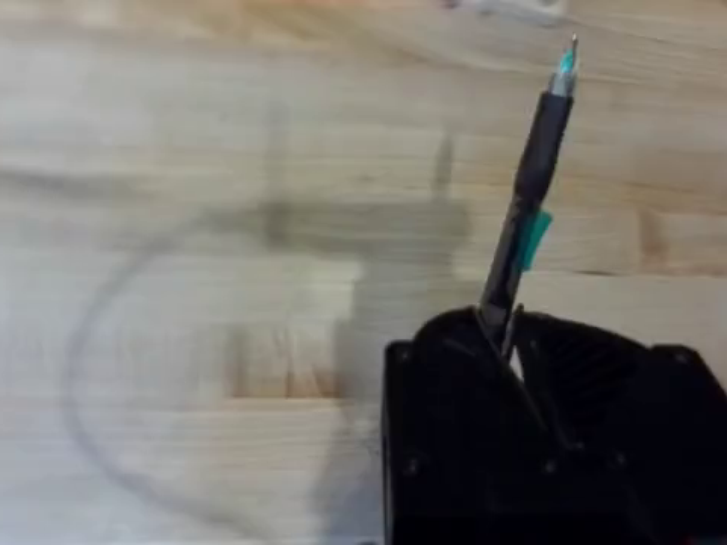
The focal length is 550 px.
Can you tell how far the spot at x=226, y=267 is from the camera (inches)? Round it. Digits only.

14

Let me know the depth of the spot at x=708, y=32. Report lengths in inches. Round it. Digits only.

16

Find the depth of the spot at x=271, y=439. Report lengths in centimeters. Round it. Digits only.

36

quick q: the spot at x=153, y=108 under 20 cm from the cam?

No

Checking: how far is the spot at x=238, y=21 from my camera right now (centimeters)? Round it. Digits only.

36

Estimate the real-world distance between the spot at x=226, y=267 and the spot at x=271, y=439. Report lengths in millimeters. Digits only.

117

